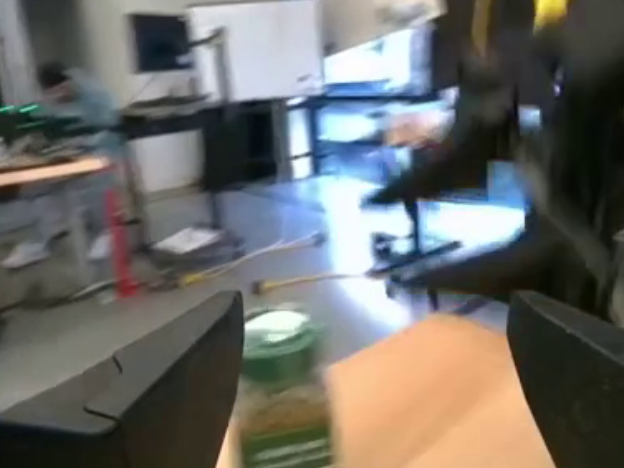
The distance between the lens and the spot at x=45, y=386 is 213.7 cm.
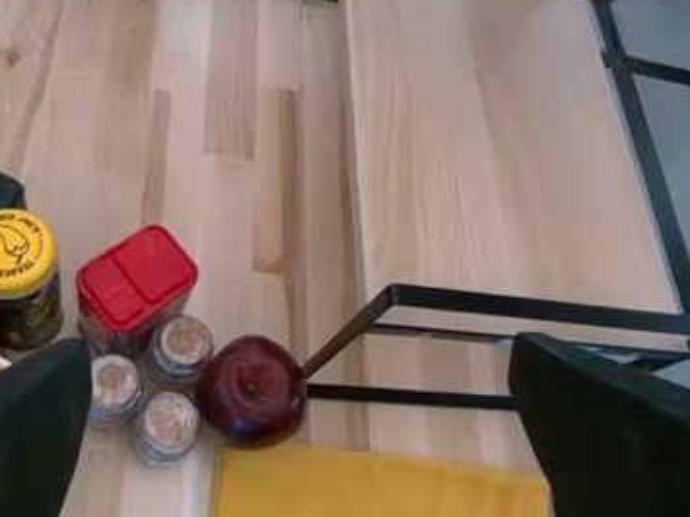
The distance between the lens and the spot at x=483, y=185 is 39.6 cm.
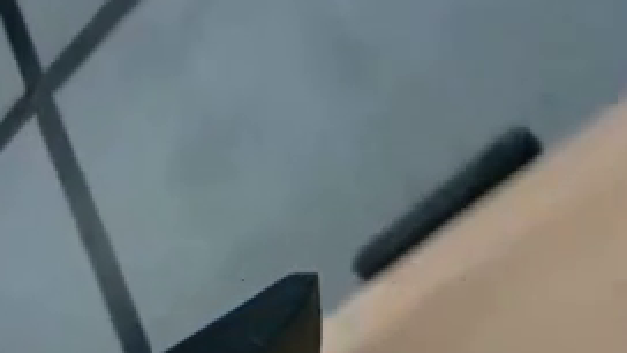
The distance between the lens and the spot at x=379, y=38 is 128.3 cm.
